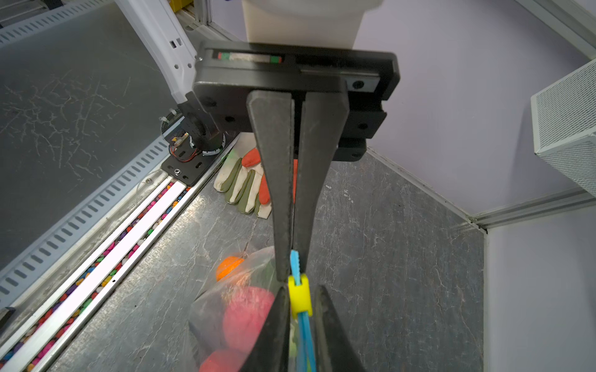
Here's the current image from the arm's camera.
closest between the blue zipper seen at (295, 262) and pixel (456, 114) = blue zipper seen at (295, 262)
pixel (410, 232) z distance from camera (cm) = 54.0
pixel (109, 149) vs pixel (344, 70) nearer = pixel (344, 70)
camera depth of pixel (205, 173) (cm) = 44.1
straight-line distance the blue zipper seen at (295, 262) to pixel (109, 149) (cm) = 48.7
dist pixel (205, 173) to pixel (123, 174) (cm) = 14.1
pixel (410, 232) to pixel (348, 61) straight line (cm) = 53.7
